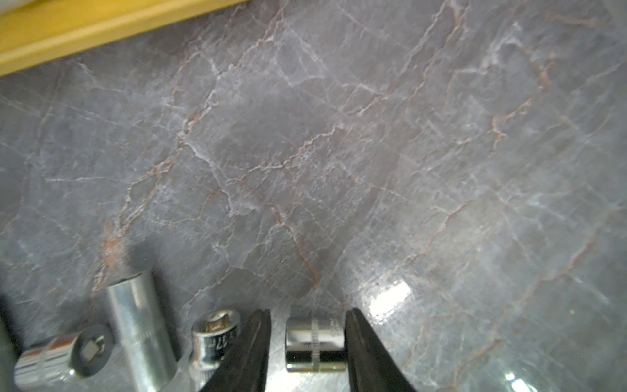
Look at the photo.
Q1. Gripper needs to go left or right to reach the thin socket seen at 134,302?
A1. left

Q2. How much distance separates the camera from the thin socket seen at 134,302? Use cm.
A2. about 9.5 cm

